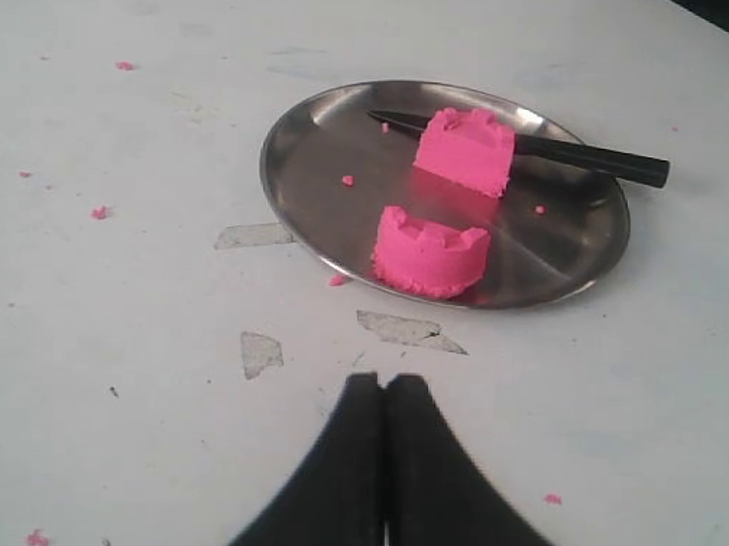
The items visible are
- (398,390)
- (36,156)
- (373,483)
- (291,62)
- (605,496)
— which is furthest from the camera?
(291,62)

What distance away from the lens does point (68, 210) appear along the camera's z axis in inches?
17.22

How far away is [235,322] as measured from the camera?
0.40m

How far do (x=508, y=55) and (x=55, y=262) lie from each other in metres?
0.47

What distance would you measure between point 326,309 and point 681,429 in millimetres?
202

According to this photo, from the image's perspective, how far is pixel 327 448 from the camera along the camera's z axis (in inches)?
3.61

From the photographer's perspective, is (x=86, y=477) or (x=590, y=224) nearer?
(x=86, y=477)

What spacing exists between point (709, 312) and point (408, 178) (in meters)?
0.22

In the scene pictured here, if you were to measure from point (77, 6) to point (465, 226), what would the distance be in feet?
1.36

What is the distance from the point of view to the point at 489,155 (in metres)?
0.49

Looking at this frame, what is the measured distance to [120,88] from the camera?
0.55 m

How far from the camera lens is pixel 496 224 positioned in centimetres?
48.4

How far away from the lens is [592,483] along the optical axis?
1.149ft

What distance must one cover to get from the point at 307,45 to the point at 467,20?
188mm

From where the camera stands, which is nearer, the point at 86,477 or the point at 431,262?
the point at 86,477

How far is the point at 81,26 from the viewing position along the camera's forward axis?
609mm

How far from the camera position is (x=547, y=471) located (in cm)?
35.2

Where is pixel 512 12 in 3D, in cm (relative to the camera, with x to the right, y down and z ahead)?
(16.2, -28.5, 76.5)

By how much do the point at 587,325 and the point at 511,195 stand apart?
122 millimetres

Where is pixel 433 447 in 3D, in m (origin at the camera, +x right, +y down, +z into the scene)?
(0.009, 0.022, 0.092)

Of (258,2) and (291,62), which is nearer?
(291,62)

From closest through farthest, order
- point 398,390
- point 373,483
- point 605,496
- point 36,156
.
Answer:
1. point 373,483
2. point 398,390
3. point 605,496
4. point 36,156

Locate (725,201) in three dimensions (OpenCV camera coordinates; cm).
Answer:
(27.9, -5.6, 54.9)
